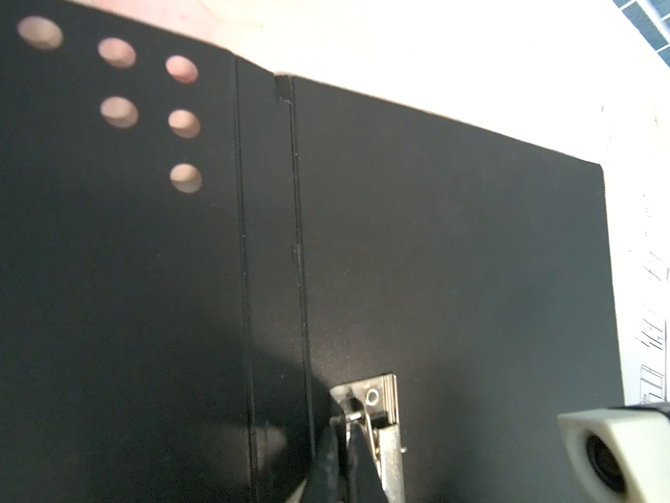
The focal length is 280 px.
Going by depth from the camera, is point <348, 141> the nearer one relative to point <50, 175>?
no
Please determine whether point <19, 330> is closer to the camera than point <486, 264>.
yes
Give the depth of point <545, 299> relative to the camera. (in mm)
~169 millimetres
